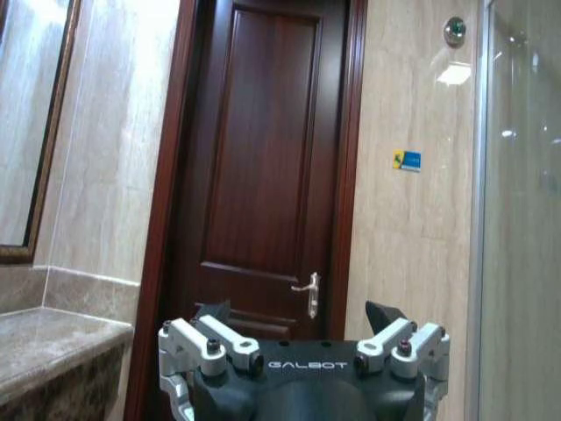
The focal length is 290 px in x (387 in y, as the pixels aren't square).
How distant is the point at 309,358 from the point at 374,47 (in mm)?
1356

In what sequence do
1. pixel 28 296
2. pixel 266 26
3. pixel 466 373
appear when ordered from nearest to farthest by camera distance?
pixel 28 296 < pixel 466 373 < pixel 266 26

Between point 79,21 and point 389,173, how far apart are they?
4.803 feet

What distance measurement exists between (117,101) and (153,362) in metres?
0.855

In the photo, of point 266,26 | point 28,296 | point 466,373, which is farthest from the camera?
point 266,26

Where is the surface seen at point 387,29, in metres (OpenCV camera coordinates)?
(0.469, -0.629, 1.299)

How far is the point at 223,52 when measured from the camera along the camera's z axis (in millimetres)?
1364

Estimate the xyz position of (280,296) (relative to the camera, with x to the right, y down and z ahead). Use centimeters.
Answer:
(-2.0, 27.0, 126.6)

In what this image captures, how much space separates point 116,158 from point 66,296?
472 mm

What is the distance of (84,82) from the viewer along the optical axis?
1267mm

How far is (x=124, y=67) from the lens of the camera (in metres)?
1.280

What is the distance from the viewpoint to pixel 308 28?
138.7 cm

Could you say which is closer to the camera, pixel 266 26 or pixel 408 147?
pixel 408 147

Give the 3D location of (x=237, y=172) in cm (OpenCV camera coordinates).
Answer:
(-21.7, -14.4, 131.7)

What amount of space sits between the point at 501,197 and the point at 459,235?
8.06 inches

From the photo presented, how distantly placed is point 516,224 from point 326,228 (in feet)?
2.444

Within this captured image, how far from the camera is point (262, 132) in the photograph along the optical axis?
4.392 ft

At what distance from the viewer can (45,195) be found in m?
1.183

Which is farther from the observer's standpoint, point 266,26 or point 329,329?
point 266,26

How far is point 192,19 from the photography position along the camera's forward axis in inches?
50.44

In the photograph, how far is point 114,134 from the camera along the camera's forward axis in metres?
1.253

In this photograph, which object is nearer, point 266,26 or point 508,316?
point 508,316

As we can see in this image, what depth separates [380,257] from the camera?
1.196 meters
